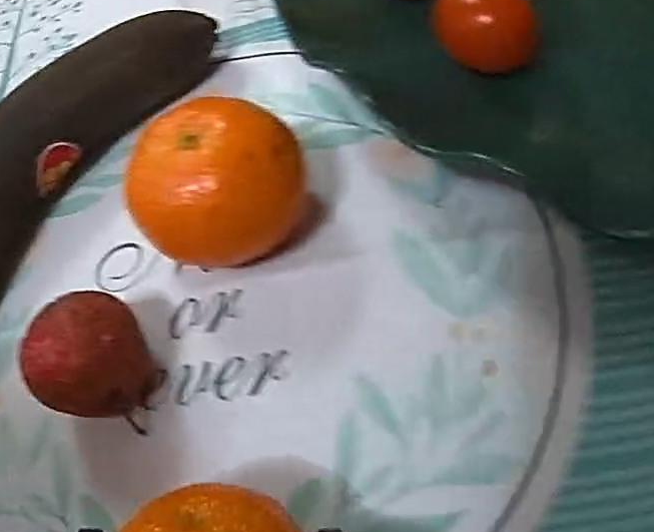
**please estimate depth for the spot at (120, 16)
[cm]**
24.5

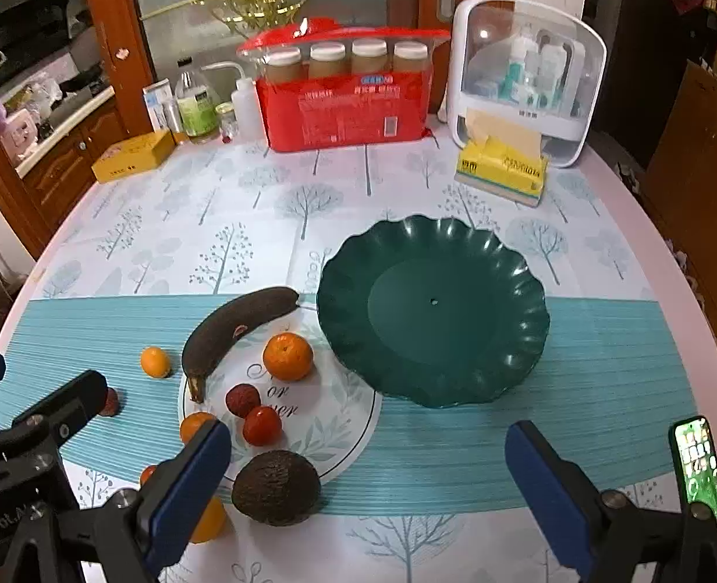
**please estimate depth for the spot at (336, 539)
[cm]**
23.5

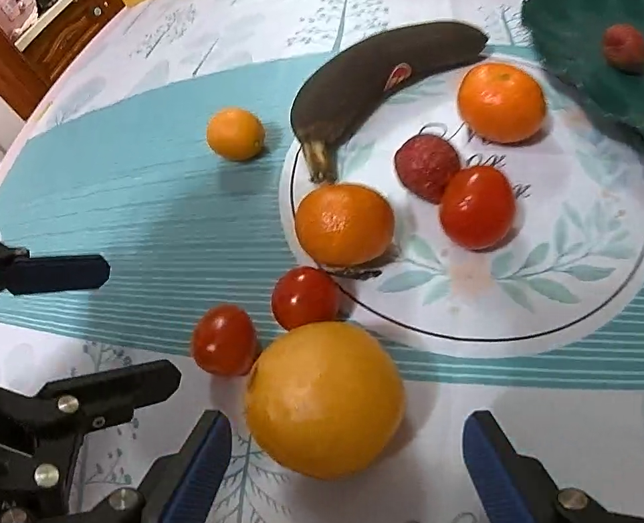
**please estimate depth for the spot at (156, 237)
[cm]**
23.1

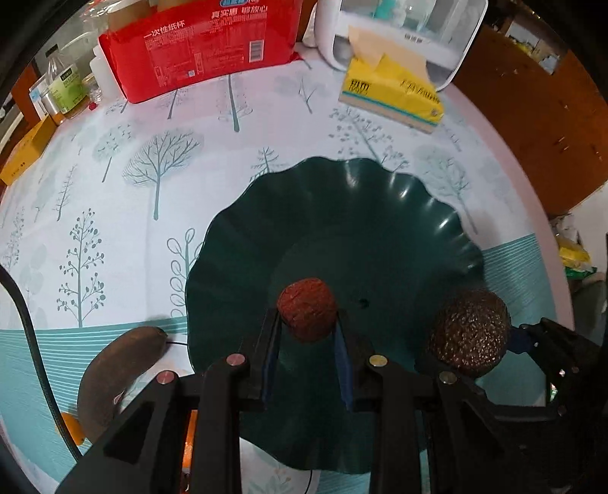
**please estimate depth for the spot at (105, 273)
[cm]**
15.5

